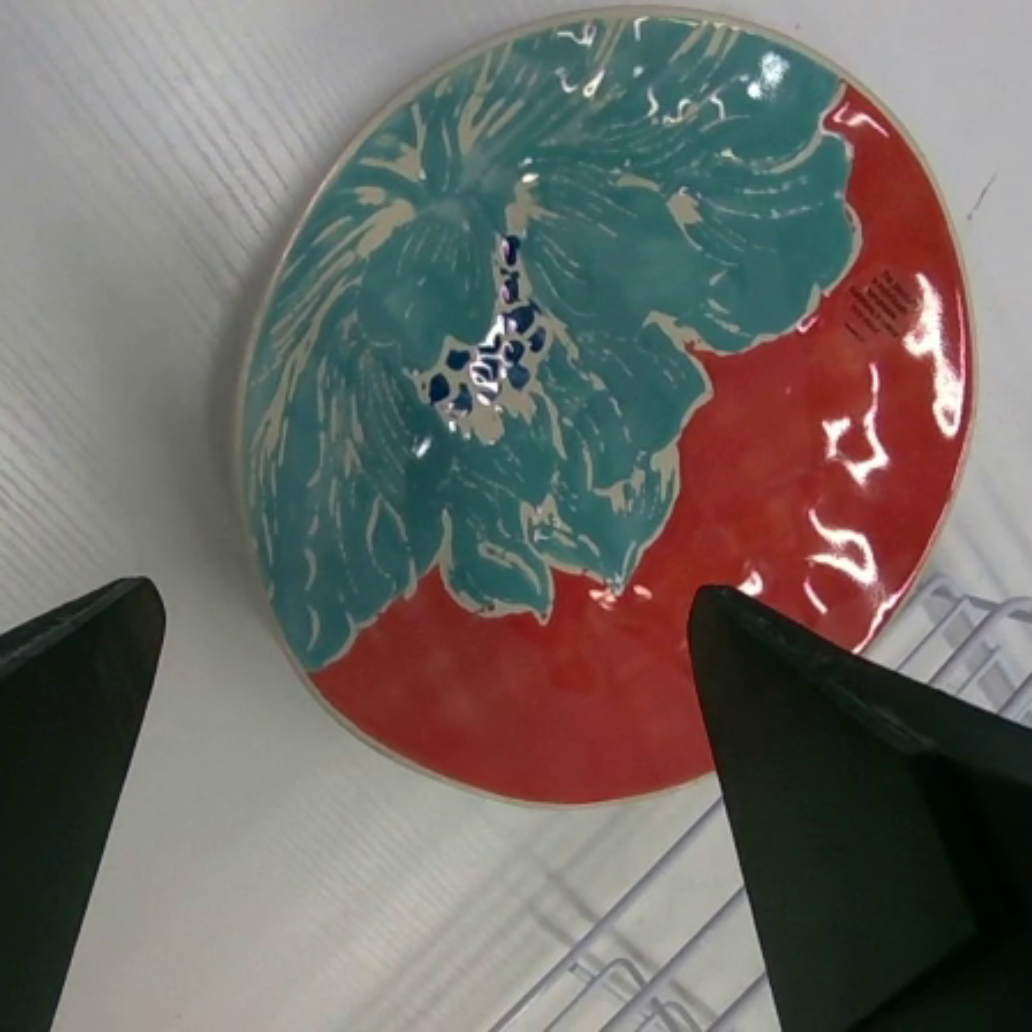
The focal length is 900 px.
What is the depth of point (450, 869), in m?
0.284
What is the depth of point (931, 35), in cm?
25.8
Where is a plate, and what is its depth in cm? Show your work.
Location: (613, 330)
Edge pixels: (455, 779), (755, 29)
Apparent size = √((755 - 455)² + (779 - 29)²) = 808 px
Actual size ≈ 20.7 cm
Distance = focal length · actual size / apparent size = 900 · 20.7 / 808 = 23.1 cm
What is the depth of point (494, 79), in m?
0.205
